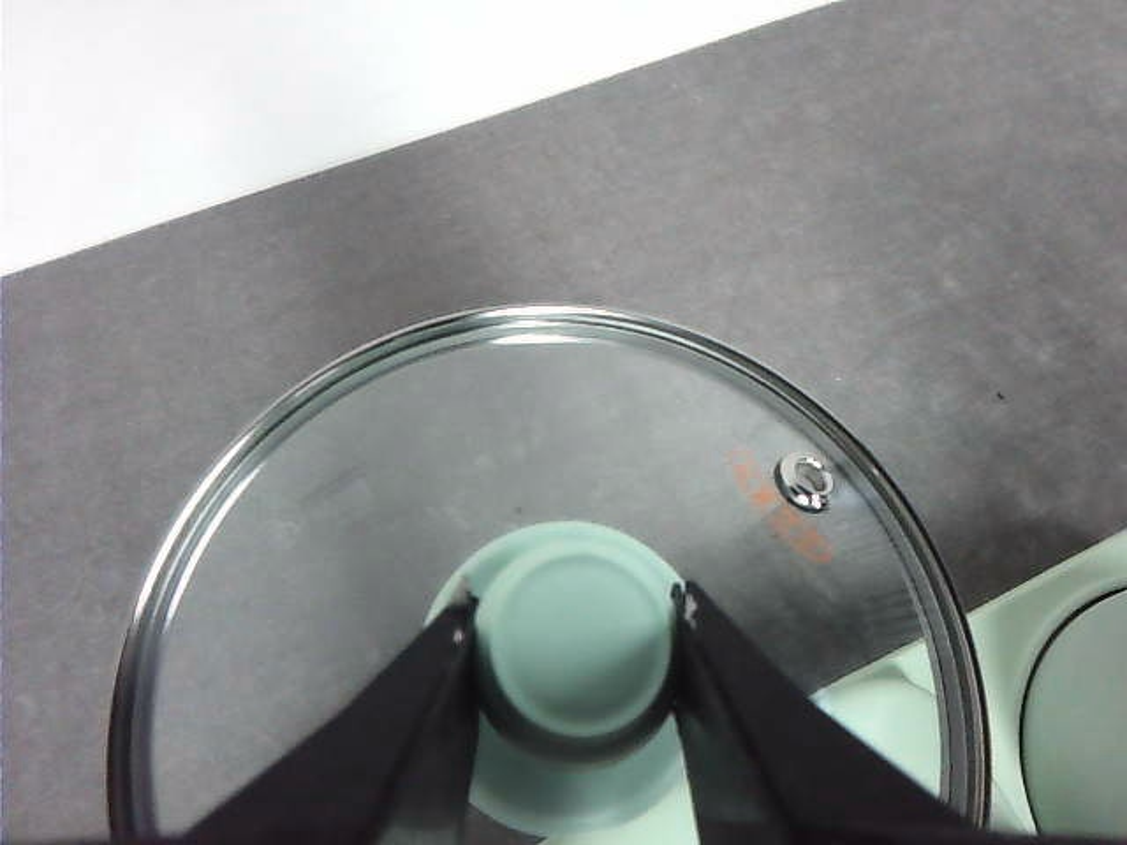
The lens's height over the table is 14.7 in.
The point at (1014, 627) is 2.1 in above the table.
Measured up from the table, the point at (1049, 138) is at 0.0 in.
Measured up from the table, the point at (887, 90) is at 0.0 in.
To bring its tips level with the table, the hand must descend 9.8 in.
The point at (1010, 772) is 2.3 in above the table.
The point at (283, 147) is 1.1 in above the table.
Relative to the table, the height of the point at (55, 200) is 1.6 in.
